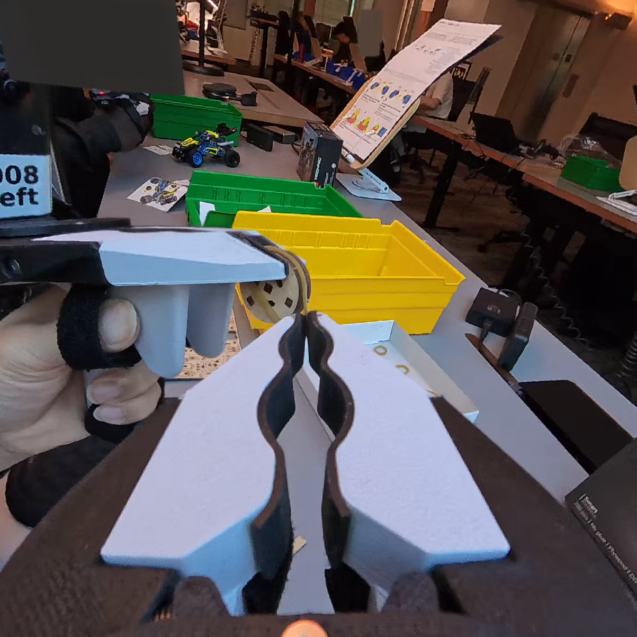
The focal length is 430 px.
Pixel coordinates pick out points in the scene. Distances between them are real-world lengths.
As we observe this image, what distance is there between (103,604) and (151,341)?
127 millimetres

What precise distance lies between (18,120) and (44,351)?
0.358 feet

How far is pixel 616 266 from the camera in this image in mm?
2340

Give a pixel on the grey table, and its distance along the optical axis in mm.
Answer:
(549, 360), 663 mm

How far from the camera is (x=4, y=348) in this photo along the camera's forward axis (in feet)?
0.586

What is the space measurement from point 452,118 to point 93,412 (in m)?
5.262

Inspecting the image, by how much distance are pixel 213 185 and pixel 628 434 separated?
0.782 metres

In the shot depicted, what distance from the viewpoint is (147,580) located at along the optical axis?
58 millimetres

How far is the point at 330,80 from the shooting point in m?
4.523

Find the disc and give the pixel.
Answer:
(268, 298)

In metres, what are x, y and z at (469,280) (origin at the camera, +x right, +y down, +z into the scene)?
(0.300, -0.069, 0.879)

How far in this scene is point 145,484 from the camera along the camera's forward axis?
0.073m

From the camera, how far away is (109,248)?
5.82 inches

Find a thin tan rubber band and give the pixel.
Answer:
(304, 281)

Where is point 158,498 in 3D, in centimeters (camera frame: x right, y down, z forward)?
(-2.8, 3.1, 7.0)

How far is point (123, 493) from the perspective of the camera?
0.071m

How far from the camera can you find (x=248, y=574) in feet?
0.232
